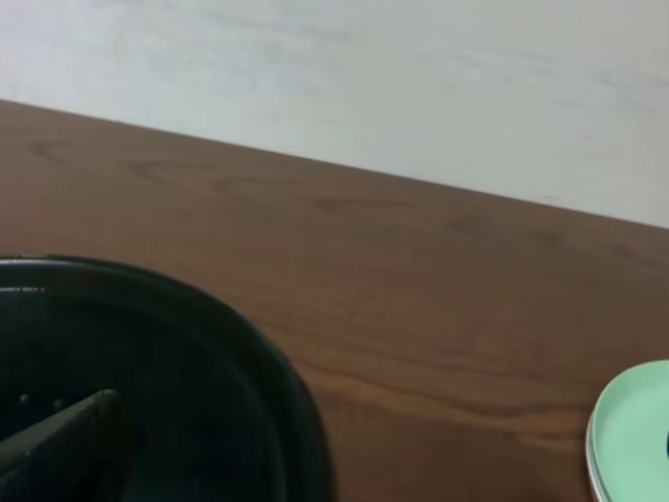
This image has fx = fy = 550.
For the spot at (304,204) versus the spot at (149,352), the deeper object is the spot at (304,204).
The spot at (509,344) lies at roughly 38 cm from the camera.
From the lens, the spot at (479,113) is about 55 cm away.
Measured point to point, the spot at (652,489) and the spot at (572,496) are 4 cm apart.
